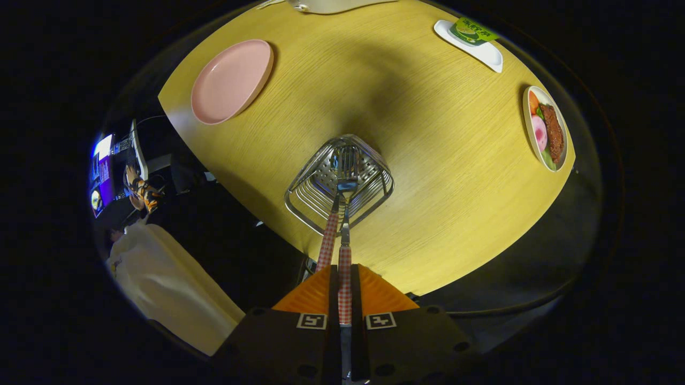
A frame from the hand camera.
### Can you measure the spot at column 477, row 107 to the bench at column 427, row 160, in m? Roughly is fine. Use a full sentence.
The Euclidean distance from the spot at column 477, row 107 to the bench at column 427, row 160 measures 0.13 m.

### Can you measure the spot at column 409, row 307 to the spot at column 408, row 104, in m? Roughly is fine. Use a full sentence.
The Euclidean distance from the spot at column 409, row 307 to the spot at column 408, row 104 measures 0.24 m.

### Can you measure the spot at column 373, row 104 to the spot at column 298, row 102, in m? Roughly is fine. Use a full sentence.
The Euclidean distance from the spot at column 373, row 104 to the spot at column 298, row 102 measures 0.10 m.

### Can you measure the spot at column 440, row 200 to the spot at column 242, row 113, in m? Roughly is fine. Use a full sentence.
The Euclidean distance from the spot at column 440, row 200 to the spot at column 242, row 113 measures 0.35 m.

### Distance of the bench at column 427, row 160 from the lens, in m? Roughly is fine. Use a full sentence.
The bench at column 427, row 160 appears at a camera distance of 0.21 m.

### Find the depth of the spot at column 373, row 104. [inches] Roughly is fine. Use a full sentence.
In camera coordinates, the spot at column 373, row 104 has a depth of 8 in.

